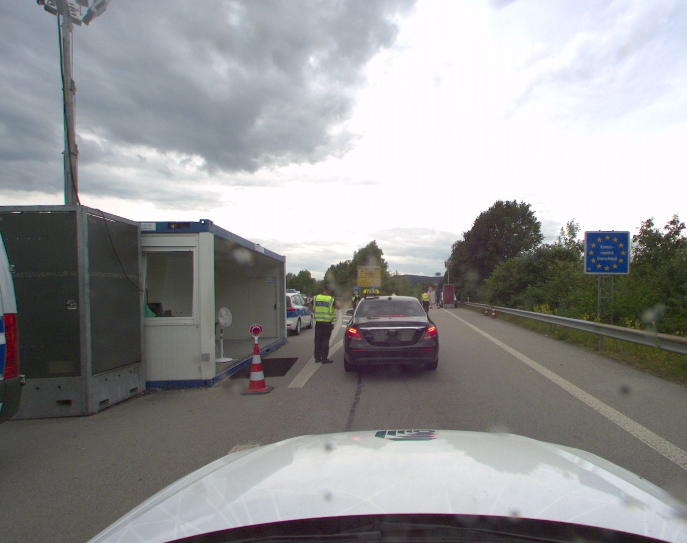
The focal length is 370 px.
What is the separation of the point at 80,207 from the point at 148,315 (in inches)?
75.4

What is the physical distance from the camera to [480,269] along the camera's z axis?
139ft

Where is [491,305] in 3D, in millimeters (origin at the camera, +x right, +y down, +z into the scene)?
(10346, 2286, 24095)

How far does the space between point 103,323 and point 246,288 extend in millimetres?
7046

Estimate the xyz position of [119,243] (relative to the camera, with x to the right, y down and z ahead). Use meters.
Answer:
(-3.24, -0.38, 6.08)

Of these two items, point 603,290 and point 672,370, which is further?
point 603,290

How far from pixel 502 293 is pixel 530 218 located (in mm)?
20160

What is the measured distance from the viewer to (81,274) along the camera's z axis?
17.7 ft

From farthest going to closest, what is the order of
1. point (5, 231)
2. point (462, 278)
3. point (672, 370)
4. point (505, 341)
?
point (462, 278) → point (505, 341) → point (672, 370) → point (5, 231)

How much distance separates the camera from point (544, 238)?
3859 cm

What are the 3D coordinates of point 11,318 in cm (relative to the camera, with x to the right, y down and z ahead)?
(-290, 43, 377)

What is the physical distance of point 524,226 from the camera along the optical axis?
39.3 m

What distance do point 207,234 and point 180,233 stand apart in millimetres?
461

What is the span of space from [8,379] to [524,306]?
1985cm

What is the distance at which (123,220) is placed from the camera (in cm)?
616

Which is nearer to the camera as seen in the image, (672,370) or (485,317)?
(672,370)

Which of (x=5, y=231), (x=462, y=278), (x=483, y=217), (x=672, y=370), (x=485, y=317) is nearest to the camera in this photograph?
(x=5, y=231)

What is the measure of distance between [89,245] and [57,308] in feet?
2.93

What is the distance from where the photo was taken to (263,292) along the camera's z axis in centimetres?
1268

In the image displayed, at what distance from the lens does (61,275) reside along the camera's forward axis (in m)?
5.40

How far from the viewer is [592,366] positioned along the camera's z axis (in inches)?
260

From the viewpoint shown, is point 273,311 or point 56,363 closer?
point 56,363

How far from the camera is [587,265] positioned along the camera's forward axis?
1178 centimetres
